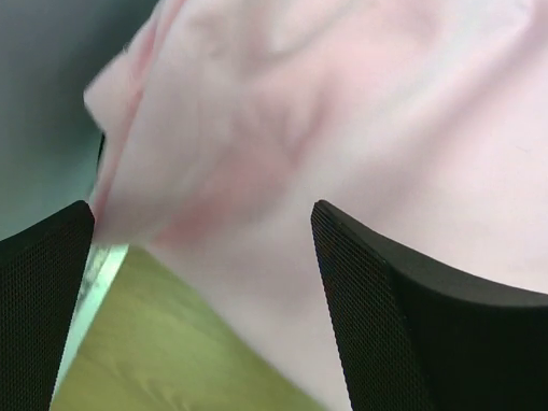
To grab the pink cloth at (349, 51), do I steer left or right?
Right.

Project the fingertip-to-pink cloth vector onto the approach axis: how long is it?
~3.0 inches.

